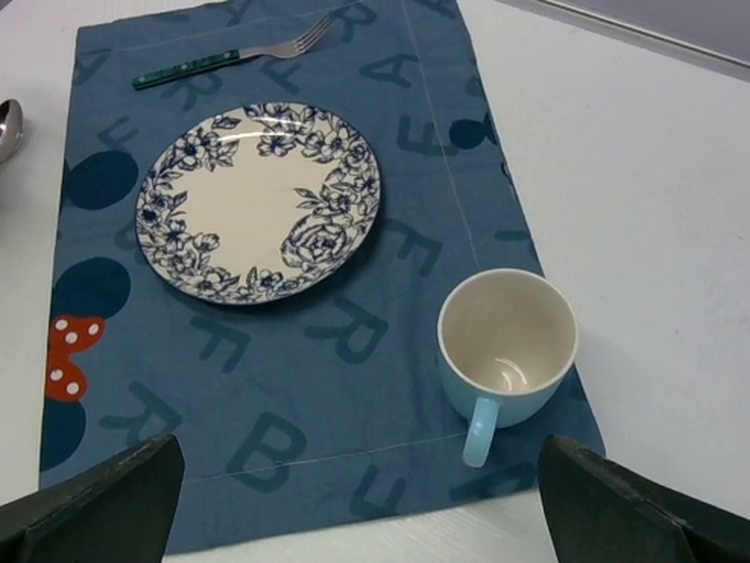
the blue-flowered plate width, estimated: 21 centimetres.
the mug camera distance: 40 centimetres.
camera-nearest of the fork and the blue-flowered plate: The blue-flowered plate.
